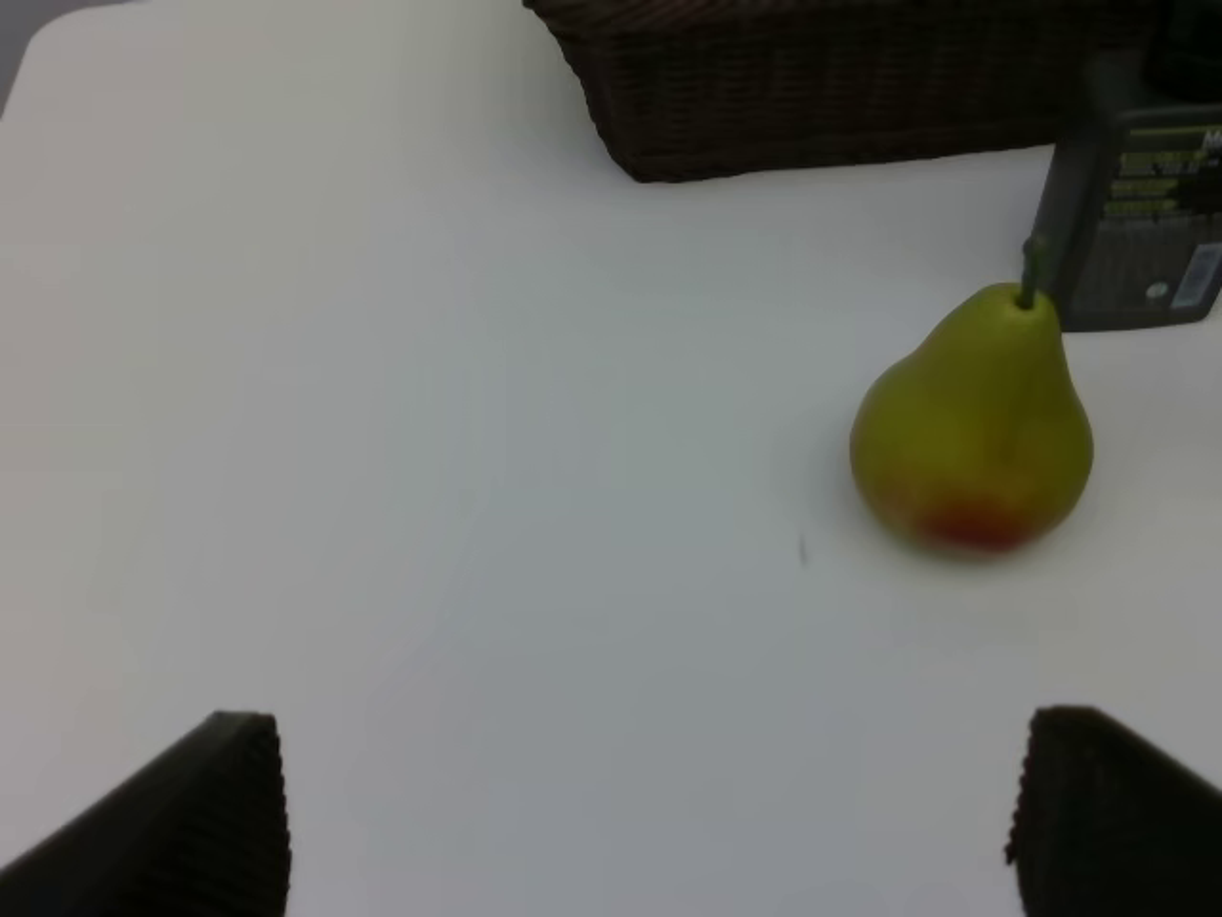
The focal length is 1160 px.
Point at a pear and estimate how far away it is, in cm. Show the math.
Location: (974, 447)
Endpoints: (884, 524), (1066, 363)
Span in pixels = √((1066 - 884)² + (524 - 363)²) = 243 px
Physical span ≈ 7.1 cm
Distance = focal length · physical span / span in pixels = 1160 · 7.1 / 243 = 33.9 cm
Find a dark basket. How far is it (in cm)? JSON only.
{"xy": [701, 86], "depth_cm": 45.3}
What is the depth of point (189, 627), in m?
0.361
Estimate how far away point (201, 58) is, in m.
0.554
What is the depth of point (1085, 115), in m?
0.367
